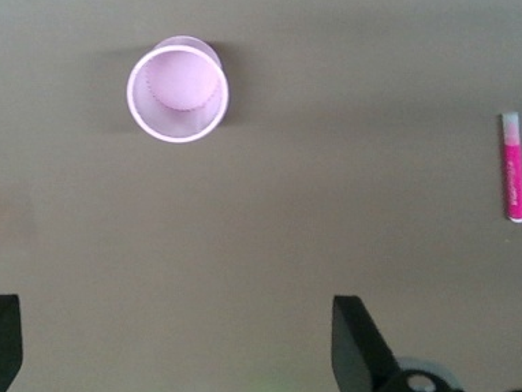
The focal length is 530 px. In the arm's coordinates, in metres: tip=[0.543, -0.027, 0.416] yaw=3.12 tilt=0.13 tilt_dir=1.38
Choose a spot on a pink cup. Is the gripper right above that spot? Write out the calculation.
Pink cup: at (178, 91)
Spot straight below the gripper: (207, 113)
Offset right in the image ≈ -0.032 m
Offset up in the image ≈ 0.015 m
Image right, in the arm's axes = (cos(yaw), sin(yaw)) = (cos(3.12), sin(3.12)) = (-1.000, 0.022)
Image up, in the arm's axes = (-sin(yaw), cos(yaw)) = (-0.022, -1.000)
Move = offset right × image right + offset up × image up = -0.032 × (-1.000, 0.022) + 0.015 × (-0.022, -1.000) = (0.032, -0.016) m
Target = tip + move = (0.543, -0.027) + (0.032, -0.016) = (0.575, -0.043) m
Distance to move = √(0.032² + (-0.016)²) = 0.036 m
Lined up (within 0.02 m)? 0.036 ≥ 0.02, so no
